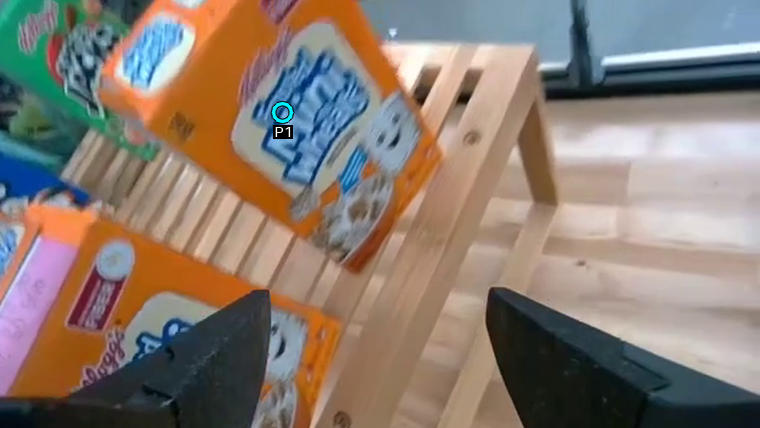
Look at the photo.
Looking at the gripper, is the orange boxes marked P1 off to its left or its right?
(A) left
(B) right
(A) left
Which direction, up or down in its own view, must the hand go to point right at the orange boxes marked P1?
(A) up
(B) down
(A) up
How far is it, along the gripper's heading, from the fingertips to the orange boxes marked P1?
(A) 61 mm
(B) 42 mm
(B) 42 mm
